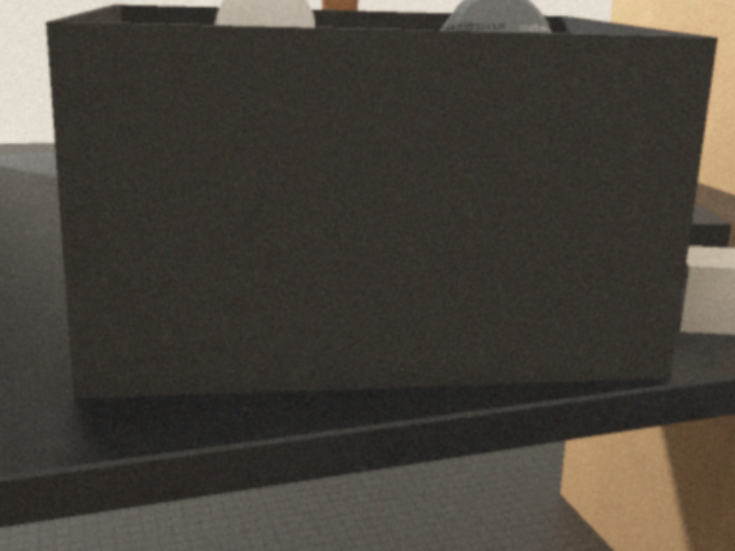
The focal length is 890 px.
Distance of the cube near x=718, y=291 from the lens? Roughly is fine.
26 inches
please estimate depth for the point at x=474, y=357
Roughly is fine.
22 inches
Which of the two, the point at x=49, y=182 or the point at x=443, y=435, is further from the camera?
the point at x=49, y=182
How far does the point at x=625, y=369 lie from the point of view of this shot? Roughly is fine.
23 inches
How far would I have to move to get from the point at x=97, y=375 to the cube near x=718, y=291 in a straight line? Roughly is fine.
17 inches
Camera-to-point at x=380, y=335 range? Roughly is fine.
22 inches
